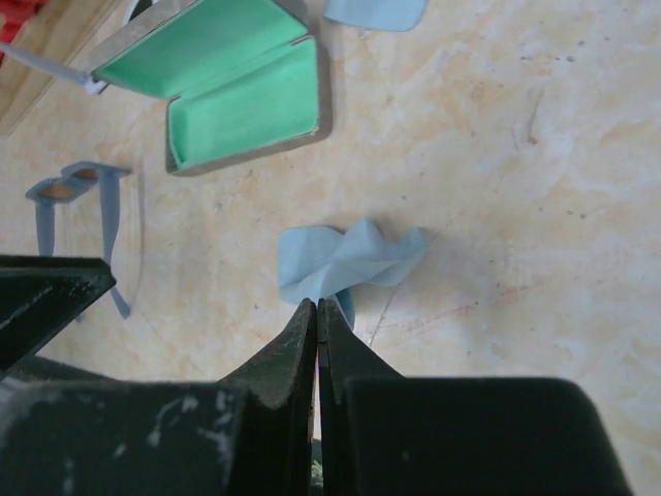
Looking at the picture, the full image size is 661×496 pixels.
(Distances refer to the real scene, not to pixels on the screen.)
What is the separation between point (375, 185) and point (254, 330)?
14.2 centimetres

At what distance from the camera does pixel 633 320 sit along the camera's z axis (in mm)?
176

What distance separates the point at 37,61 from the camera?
15.94 inches

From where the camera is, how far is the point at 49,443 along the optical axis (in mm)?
30

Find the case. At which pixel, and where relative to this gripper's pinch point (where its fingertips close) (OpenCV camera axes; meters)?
(242,93), offset (-0.065, -0.144, 0.166)

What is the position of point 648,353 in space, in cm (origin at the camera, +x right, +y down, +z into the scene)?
(13.7, 4.4, 17.3)

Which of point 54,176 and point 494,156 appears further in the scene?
point 54,176

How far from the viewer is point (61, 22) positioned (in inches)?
16.94

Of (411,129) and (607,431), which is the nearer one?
(607,431)

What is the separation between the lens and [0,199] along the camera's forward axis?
60.8 cm

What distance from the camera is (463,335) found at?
0.217m

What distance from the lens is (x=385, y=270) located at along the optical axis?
23.5 cm

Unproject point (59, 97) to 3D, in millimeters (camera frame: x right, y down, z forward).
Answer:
(-340, -193, 501)

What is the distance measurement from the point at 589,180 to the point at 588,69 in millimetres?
52

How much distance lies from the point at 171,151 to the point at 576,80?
297 mm

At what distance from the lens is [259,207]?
0.999 ft

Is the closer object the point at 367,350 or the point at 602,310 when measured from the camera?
the point at 367,350

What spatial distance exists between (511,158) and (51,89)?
57.1 cm

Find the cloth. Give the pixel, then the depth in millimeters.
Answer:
(352, 258), 239 millimeters
